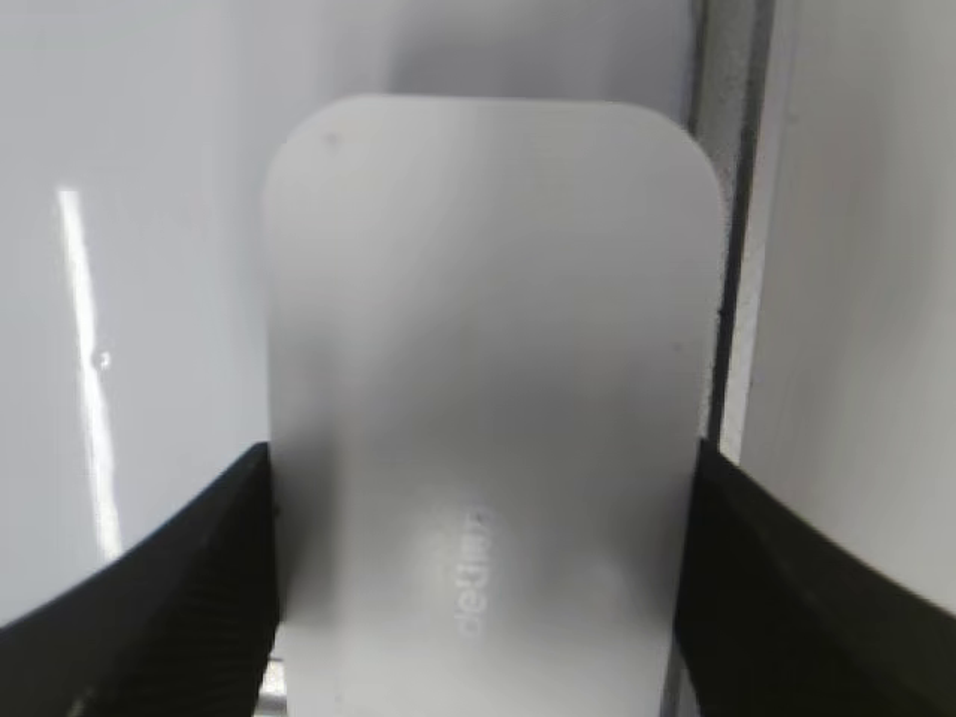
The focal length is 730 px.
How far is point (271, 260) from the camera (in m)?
0.10
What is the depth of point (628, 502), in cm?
10.3
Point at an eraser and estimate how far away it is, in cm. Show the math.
Pixel: (487, 402)
Edge pixels: (272, 406), (699, 406)
Span in pixels = 699 − 272 = 427 px
Actual span ≈ 5.9 cm
Depth = focal length × actual span / span in pixels = 730 × 5.9 / 427 = 10.1 cm
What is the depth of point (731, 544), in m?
0.09
